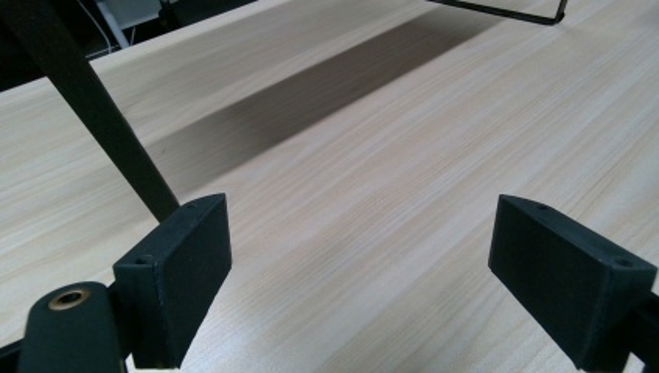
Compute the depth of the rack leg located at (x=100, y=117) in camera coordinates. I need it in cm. Approximately 14.6 cm.
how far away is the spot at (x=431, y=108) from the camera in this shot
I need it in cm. The camera is 36.9 cm from the spot at (x=431, y=108).
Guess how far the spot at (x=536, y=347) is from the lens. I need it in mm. It's 190 mm away.
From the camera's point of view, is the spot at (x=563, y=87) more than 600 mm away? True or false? false
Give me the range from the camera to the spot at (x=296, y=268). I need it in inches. About 9.7 in.
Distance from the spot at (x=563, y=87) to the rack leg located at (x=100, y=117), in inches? About 16.8 in.
